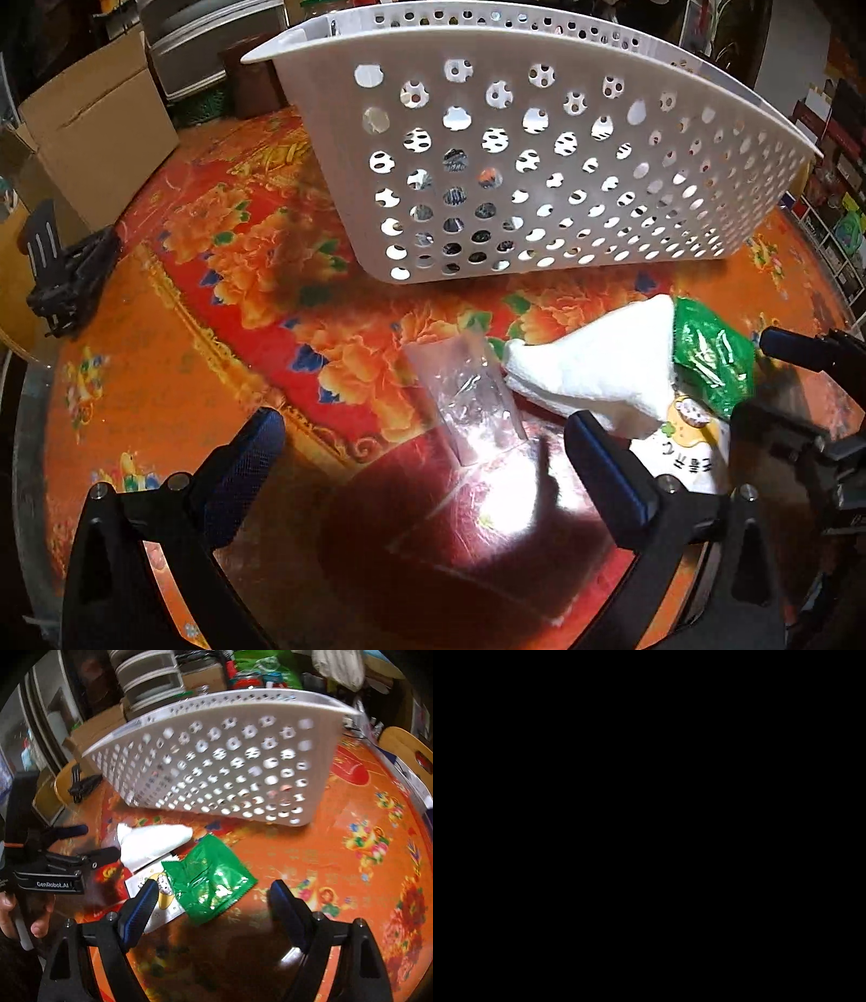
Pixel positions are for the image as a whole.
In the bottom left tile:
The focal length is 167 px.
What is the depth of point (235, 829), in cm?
18.0
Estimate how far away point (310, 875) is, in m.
0.129
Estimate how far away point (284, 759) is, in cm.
9.5
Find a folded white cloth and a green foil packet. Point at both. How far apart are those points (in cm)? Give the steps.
Folded white cloth: pixel (152, 843), depth ≈ 15.5 cm
Green foil packet: pixel (211, 875), depth ≈ 13.6 cm
Offset across the image ≈ 6.4 cm
Depth offset = 15.5 - 13.6 = 1.9 cm
Distance = √(offset across the image² + depth offset²) = √(6.4² + 1.9²) = 6.7 cm
